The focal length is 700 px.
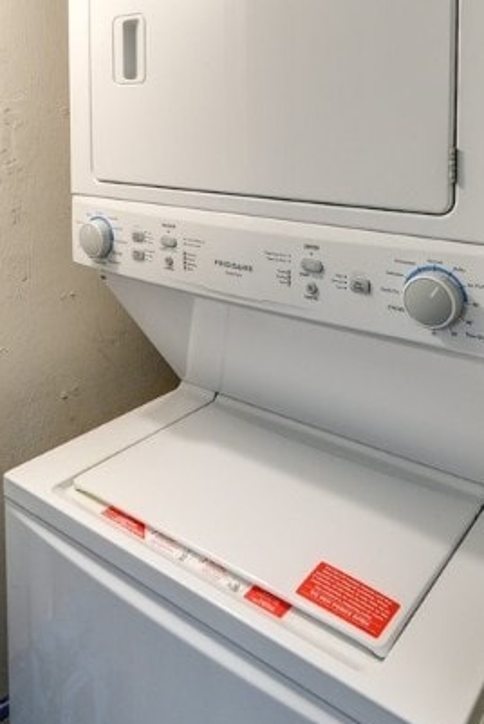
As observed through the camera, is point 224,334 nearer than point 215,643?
No

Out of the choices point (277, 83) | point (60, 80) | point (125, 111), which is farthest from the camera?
point (60, 80)

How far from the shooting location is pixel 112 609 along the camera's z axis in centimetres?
127

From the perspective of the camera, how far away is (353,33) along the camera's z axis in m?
1.02

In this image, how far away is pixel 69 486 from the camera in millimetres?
1394

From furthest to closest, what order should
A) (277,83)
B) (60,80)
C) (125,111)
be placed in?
(60,80), (125,111), (277,83)

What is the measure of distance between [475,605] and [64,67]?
1.45 meters

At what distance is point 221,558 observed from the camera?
3.95ft

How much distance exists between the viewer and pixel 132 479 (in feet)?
4.65

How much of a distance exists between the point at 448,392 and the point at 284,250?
1.20 feet

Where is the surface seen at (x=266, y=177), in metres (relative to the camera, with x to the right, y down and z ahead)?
(0.04, -0.32, 1.18)

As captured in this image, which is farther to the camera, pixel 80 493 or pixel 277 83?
pixel 80 493

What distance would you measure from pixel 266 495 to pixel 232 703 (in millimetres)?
346

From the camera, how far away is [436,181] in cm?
101

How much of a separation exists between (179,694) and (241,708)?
126mm

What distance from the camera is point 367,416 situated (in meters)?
1.43

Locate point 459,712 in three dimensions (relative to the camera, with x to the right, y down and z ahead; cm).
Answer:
(26, 41, 97)

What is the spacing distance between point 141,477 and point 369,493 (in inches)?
17.0

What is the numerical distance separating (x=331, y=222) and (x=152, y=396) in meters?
1.19

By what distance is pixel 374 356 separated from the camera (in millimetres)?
1284

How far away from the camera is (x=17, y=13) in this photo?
153 cm

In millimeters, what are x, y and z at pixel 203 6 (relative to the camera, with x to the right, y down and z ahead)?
(-68, -642, 1173)

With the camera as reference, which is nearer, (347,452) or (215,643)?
(215,643)
